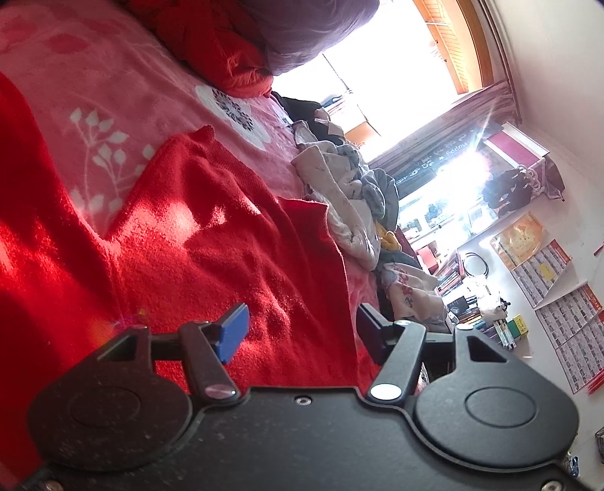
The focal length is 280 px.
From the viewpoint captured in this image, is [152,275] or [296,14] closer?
[152,275]

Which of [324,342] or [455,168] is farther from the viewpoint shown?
[455,168]

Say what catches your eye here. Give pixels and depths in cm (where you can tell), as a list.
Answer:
- cluttered desk (483, 302): 151.4 cm
- bright window (396, 64)

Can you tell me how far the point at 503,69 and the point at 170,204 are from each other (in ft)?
9.665

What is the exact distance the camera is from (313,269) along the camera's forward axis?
1.135ft

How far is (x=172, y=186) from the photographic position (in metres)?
0.203

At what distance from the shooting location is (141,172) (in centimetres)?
18.8

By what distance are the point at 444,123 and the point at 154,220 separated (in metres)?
2.565

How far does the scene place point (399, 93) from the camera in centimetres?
303.0

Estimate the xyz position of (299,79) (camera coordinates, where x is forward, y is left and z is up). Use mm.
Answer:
(2939, 44, 1949)

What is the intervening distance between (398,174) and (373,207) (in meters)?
1.813

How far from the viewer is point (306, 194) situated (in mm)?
517

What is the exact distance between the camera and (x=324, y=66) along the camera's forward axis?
283.7 cm

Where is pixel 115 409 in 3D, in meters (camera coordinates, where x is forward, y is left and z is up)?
(0.045, 0.043, -0.038)

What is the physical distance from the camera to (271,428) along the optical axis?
0.049m

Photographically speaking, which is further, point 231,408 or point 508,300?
point 508,300

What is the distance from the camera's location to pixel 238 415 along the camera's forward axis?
0.173ft

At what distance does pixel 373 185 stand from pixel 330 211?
0.254m
